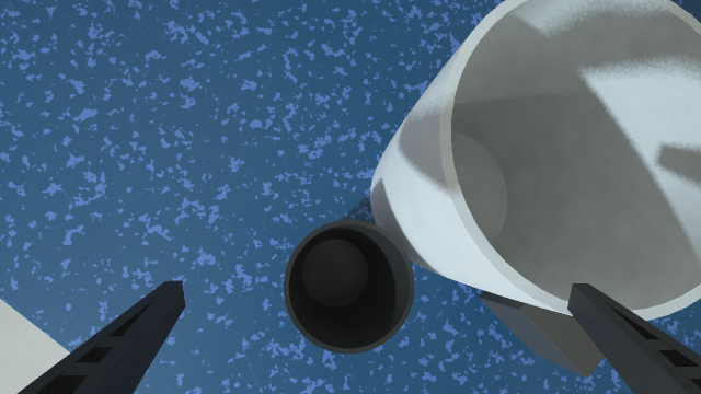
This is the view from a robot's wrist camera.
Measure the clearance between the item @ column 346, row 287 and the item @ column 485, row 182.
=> 0.5 cm
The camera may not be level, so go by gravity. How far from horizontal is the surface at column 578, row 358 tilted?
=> 1 deg
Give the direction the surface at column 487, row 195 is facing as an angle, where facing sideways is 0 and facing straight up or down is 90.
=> 90 deg
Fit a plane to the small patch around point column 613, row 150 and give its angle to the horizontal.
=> 89 deg
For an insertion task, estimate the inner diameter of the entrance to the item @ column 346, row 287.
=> 5.5 cm
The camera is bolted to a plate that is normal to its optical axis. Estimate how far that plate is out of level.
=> 9 deg
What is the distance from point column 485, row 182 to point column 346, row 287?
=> 11.8 cm
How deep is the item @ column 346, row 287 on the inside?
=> 8.0 cm
